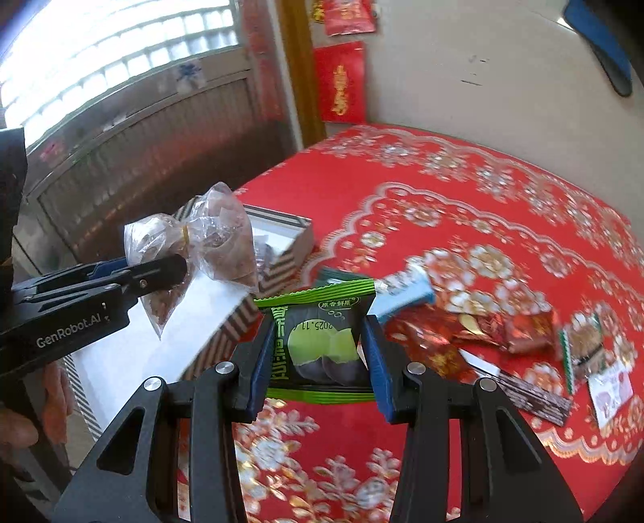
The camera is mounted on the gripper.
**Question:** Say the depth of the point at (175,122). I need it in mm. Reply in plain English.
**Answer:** I'd say 431 mm.

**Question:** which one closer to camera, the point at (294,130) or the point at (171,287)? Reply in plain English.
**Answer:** The point at (171,287), I think.

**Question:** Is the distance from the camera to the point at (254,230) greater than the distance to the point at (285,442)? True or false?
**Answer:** true

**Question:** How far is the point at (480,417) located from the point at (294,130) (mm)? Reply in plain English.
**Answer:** Looks like 808 mm.

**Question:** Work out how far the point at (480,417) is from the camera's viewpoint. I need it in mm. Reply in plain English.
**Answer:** 51 mm.

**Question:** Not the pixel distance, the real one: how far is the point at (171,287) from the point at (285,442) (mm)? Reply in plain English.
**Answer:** Somewhere around 137 mm.

